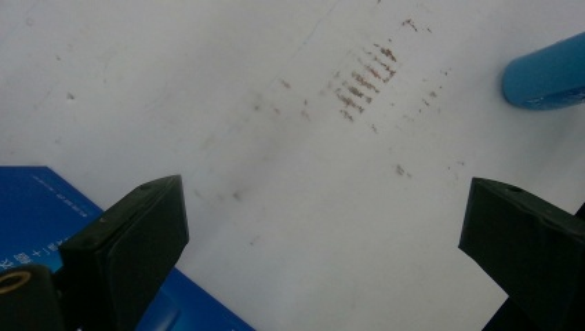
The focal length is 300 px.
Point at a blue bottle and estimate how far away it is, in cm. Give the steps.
Position in the image: (542, 84)
Endpoints: (543, 48), (543, 109)
Size in the image = 109 - 48 = 61 px
Actual size ≈ 5.1 cm
Distance = focal length * actual size / size in the image = 300 * 5.1 / 61 = 25.1 cm
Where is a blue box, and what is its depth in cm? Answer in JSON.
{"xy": [46, 210], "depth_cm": 19.2}
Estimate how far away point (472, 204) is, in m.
0.088
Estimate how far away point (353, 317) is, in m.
0.267
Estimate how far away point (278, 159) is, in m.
0.255
